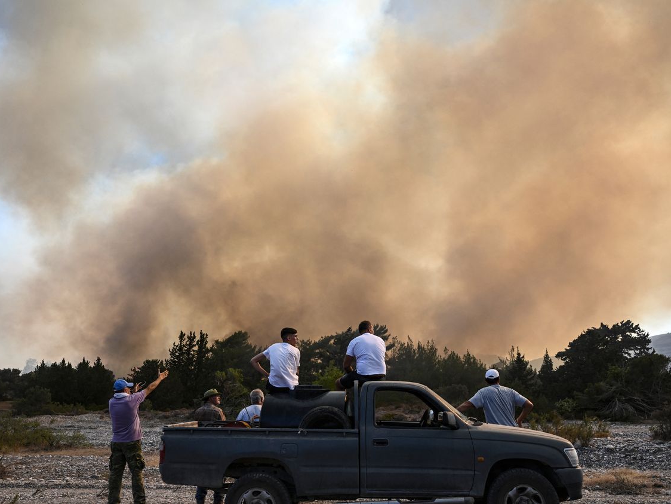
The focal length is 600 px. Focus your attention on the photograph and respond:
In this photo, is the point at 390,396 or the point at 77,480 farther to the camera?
the point at 390,396

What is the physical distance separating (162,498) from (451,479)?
281 inches

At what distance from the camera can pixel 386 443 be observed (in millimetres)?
7857

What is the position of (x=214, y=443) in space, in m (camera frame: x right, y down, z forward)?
(-1.62, 2.57, 7.98)

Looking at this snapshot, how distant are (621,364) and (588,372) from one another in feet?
7.61

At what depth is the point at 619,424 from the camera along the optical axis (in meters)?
33.4

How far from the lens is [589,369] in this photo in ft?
139

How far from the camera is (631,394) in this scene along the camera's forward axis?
3760cm

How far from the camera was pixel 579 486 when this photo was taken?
26.4 feet

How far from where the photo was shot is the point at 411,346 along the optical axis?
61.2m

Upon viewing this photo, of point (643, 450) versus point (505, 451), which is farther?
point (643, 450)

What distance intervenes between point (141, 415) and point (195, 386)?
292 inches

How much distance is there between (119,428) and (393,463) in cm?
453

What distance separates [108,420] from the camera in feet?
133

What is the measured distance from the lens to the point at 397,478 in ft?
25.5

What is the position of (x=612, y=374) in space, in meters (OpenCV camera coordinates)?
(18.29, 8.09, 39.29)

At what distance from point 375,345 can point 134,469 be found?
4.25 metres

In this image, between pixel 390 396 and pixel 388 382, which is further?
pixel 390 396

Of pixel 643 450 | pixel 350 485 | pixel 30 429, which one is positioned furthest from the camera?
pixel 30 429

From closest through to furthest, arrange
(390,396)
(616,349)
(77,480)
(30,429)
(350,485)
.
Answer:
1. (350,485)
2. (77,480)
3. (30,429)
4. (390,396)
5. (616,349)

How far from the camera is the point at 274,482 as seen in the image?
7800mm

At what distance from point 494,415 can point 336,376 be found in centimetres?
2895

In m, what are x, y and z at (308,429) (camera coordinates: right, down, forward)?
(-0.35, 2.35, 7.88)
